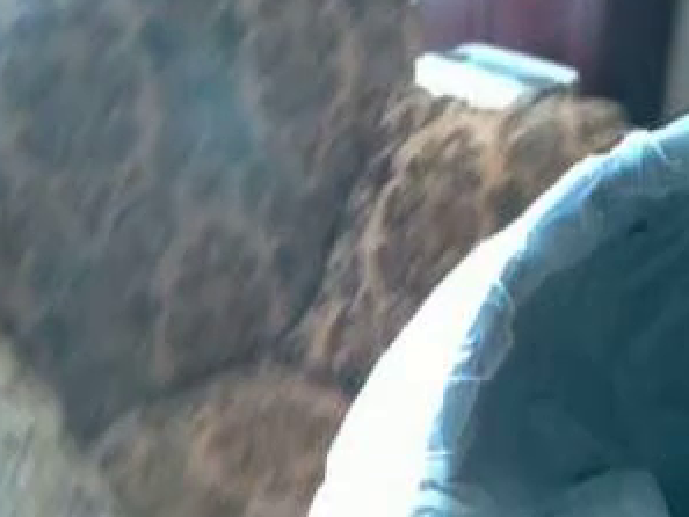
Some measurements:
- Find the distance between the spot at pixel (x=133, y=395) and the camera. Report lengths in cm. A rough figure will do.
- 93 cm
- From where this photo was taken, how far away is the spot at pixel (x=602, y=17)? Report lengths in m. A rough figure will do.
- 2.14 m
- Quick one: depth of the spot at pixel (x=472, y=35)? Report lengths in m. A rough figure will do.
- 2.51 m
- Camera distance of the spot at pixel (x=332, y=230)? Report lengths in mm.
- 1263 mm
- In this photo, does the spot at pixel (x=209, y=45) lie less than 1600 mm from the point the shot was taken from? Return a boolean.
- True
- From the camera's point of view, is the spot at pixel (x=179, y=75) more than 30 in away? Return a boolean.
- True
